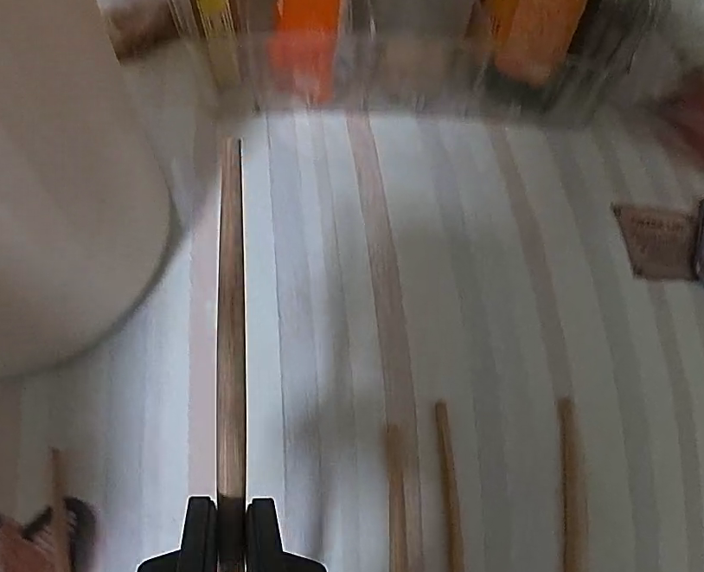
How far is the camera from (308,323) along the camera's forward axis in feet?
0.760

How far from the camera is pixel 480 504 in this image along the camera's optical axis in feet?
0.679

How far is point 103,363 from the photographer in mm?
208

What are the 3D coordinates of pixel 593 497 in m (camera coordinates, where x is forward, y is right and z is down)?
(0.213, 0.116, 0.089)

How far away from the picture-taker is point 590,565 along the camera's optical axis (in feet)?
0.654

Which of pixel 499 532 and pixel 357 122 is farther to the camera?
pixel 357 122

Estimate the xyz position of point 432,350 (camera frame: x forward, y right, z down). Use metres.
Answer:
(0.232, 0.036, 0.028)

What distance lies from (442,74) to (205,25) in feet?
0.414

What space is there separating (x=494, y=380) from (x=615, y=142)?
0.187 m

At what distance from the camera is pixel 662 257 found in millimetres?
271

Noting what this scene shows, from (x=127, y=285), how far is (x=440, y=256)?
14.5 cm

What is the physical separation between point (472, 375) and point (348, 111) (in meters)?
0.156

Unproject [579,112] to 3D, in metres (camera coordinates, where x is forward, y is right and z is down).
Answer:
(0.298, 0.145, -0.111)

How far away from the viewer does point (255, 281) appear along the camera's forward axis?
0.238 metres

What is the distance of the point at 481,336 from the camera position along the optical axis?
0.238 m

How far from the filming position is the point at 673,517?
0.211m

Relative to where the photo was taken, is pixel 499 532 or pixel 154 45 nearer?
pixel 499 532

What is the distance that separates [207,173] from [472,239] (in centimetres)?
13.5

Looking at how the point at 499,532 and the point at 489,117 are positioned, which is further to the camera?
the point at 489,117

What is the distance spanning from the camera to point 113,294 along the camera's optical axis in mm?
212

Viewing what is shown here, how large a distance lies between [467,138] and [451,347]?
12.2cm
